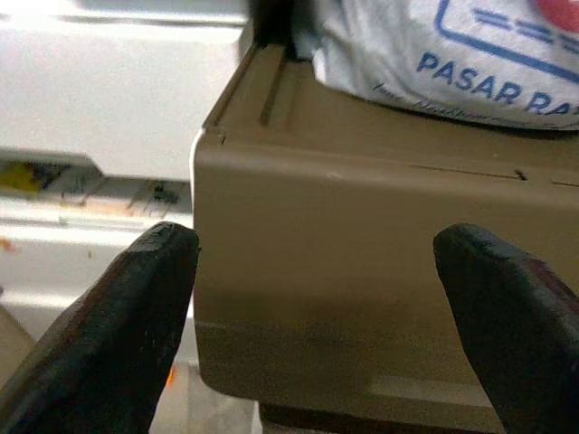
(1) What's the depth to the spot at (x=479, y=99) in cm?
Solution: The spot at (x=479, y=99) sits about 25.4 cm away.
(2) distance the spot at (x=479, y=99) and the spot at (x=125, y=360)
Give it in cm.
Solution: Around 27.3 cm, point to point.
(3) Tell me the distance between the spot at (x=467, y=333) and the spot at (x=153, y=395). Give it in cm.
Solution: They're about 7.0 cm apart.
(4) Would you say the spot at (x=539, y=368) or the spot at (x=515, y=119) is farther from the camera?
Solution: My answer is the spot at (x=515, y=119).
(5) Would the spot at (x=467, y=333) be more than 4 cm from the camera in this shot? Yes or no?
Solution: Yes
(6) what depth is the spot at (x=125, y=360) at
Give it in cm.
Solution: Somewhere near 6.1 cm.
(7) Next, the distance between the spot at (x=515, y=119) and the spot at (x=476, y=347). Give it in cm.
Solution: ~23.9 cm
